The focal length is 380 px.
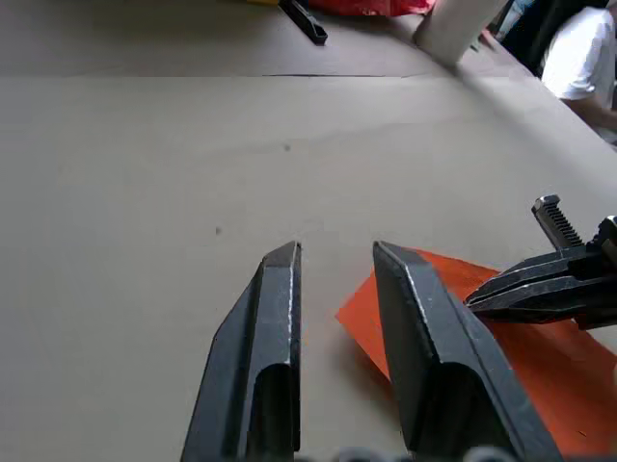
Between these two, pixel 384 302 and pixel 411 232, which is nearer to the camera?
pixel 384 302

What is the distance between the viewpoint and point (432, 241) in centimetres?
21.3

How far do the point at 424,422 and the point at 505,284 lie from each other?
0.491 feet

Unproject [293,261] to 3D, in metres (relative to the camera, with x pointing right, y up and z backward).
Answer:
(-0.003, -0.007, -0.085)

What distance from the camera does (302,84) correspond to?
10.16 inches

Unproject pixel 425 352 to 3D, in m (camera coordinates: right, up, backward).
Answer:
(0.019, -0.020, -0.062)

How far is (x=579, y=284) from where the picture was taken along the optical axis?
7.03 inches

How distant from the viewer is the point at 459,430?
62mm

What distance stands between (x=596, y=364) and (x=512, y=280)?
0.242 feet

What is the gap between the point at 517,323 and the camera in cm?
20.0

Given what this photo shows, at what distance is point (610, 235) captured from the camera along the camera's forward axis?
0.180 metres

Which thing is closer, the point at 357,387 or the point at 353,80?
the point at 357,387

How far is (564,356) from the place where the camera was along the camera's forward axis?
7.83 inches

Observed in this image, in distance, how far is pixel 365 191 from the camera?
22.2cm

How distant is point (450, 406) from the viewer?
62 mm

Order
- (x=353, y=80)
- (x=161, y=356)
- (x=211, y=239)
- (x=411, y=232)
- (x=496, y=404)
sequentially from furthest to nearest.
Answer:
1. (x=353, y=80)
2. (x=411, y=232)
3. (x=211, y=239)
4. (x=161, y=356)
5. (x=496, y=404)

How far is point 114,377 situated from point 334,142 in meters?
0.174

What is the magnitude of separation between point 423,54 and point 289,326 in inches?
16.59

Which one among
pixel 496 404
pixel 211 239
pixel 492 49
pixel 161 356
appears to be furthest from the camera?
pixel 492 49

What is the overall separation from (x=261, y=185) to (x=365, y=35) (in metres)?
0.247

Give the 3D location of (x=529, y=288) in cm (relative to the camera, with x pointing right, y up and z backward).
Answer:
(10.8, -2.9, -18.4)

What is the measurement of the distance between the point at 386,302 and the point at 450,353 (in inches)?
0.84

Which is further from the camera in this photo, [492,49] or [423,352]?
[492,49]
